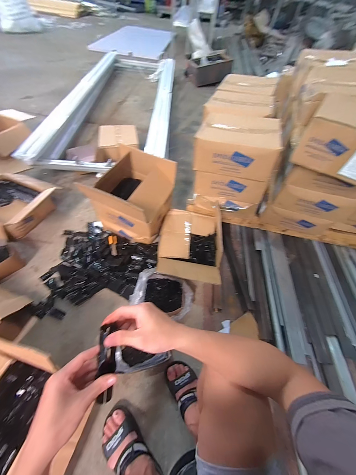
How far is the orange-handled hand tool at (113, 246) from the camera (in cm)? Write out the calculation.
Edges: (112, 235), (114, 256)
True size across the view: about 10.7 cm
Size in the image = sqrt((114 - 112)^2 + (256 - 235)^2) = 21 px
Focal length: about 180 px
Distance from the camera = focal length * true size / size in the image = 180 * 10.7 / 21 = 91.7 cm
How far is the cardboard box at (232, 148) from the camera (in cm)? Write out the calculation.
Edges: (193, 148), (282, 148)
True size across the view: about 37.8 cm
Size in the image = 282 - 193 = 89 px
Distance from the camera = focal length * true size / size in the image = 180 * 37.8 / 89 = 76.4 cm
